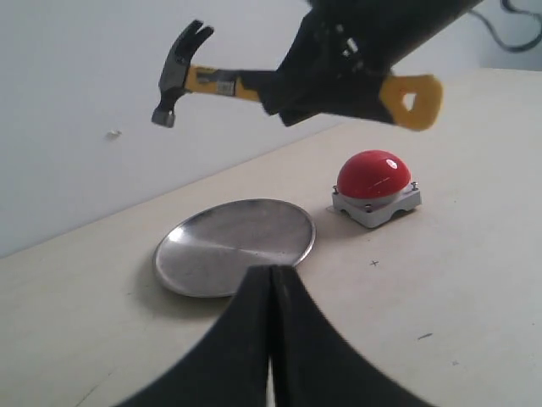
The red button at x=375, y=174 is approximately 8.6cm in width.
